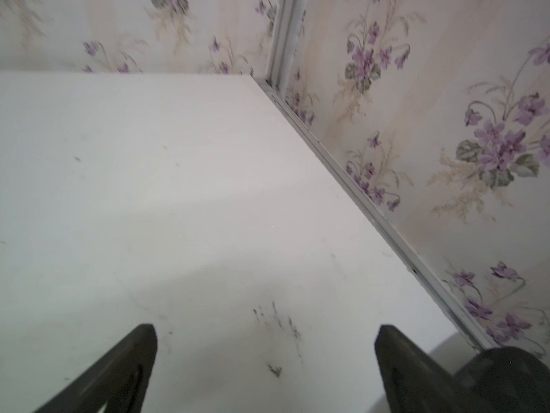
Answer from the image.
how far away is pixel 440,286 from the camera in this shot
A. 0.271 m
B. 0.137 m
A. 0.271 m
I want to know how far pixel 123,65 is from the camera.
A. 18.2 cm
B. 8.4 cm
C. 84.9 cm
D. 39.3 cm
D. 39.3 cm
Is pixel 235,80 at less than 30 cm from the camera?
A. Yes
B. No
B. No
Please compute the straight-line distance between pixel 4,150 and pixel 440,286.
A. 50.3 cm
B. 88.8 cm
A. 50.3 cm
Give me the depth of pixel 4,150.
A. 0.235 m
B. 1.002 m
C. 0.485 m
A. 0.235 m
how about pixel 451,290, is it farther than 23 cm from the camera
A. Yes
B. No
A. Yes
